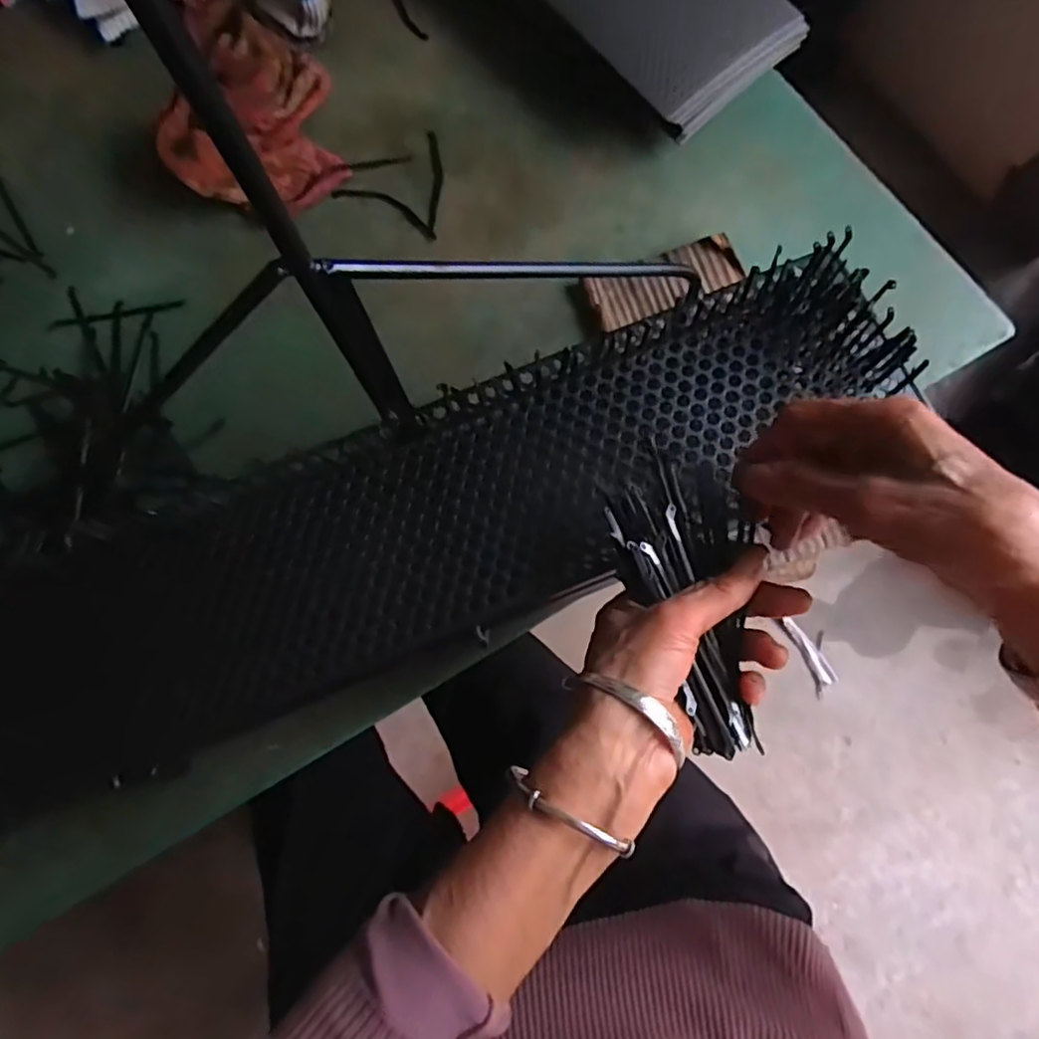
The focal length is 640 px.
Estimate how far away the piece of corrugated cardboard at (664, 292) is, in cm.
50.1
